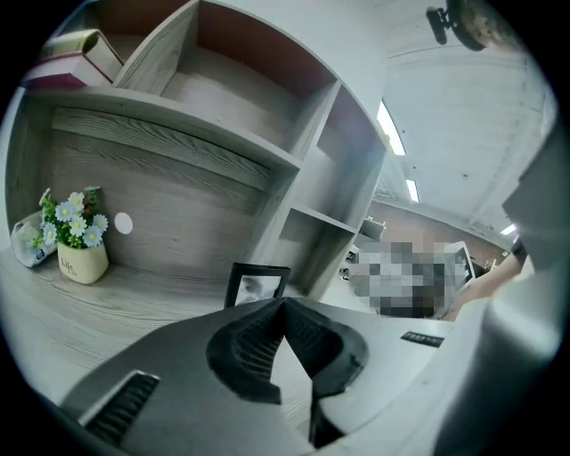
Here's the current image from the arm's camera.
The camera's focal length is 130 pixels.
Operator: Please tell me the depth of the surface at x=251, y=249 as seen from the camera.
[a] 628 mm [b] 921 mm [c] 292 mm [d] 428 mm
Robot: [c] 292 mm
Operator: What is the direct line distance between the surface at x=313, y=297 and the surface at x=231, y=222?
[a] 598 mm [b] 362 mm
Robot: [b] 362 mm
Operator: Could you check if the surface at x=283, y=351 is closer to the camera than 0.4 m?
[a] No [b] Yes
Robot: [b] Yes
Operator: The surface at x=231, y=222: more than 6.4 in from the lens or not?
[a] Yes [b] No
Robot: [a] Yes
